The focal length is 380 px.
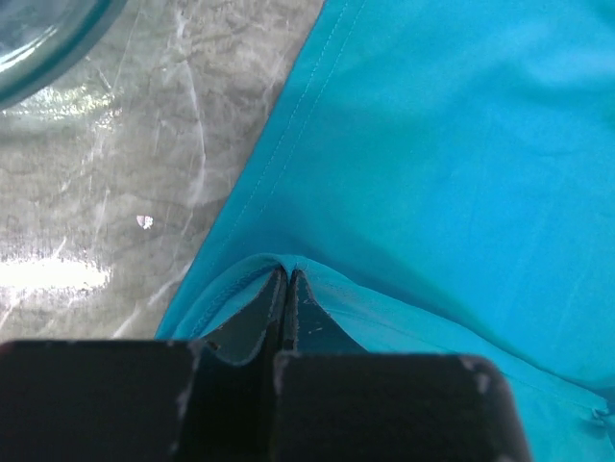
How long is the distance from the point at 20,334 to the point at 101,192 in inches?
2.96

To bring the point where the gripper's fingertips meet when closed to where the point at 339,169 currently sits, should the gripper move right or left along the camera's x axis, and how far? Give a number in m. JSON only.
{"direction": "right", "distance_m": 0.024}

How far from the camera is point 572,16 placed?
0.712ft

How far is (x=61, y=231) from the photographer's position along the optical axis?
0.164 metres

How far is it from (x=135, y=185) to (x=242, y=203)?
0.050m

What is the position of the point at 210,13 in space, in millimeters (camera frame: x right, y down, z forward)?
(-41, -95, 162)

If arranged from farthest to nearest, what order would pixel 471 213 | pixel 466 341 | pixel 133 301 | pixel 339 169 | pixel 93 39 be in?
pixel 466 341
pixel 471 213
pixel 339 169
pixel 133 301
pixel 93 39

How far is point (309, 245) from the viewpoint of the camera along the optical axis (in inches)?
8.33

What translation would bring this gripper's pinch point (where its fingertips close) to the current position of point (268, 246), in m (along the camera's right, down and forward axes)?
(-0.014, -0.010, 0.053)

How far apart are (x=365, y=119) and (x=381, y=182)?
36mm

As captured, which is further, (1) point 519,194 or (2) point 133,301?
(1) point 519,194

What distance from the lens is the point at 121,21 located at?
15.2 centimetres

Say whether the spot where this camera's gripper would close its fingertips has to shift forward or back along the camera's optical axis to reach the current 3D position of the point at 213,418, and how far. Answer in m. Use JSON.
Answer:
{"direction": "back", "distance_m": 0.105}

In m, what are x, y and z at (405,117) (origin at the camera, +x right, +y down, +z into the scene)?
(0.055, -0.063, 0.206)

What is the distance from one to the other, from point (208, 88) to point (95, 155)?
57 millimetres

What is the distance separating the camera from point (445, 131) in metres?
0.217

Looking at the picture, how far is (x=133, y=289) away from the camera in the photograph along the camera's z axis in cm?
18.2

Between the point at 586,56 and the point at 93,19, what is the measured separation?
0.266 meters

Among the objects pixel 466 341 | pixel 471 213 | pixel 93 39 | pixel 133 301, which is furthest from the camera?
pixel 466 341

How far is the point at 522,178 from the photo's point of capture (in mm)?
245

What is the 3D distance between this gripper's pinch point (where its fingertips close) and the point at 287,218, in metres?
0.059

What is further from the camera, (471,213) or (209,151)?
(471,213)

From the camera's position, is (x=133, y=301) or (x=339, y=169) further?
(x=339, y=169)

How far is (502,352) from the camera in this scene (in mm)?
285

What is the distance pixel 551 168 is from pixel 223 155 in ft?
0.703

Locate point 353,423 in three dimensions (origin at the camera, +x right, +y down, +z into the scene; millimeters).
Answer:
(4, 15, 30)

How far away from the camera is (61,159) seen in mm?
157
